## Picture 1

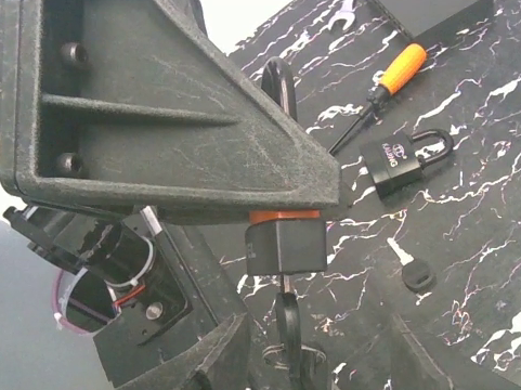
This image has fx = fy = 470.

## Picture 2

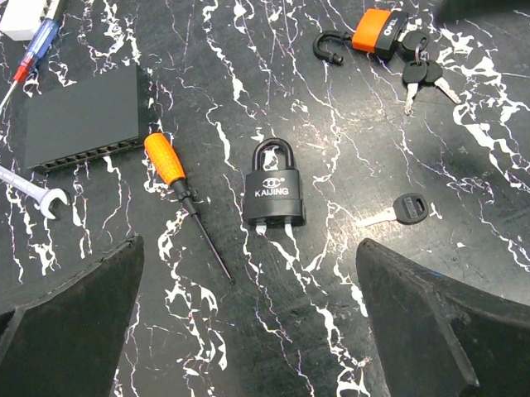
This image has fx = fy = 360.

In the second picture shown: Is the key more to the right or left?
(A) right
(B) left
A
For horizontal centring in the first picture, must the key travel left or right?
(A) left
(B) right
A
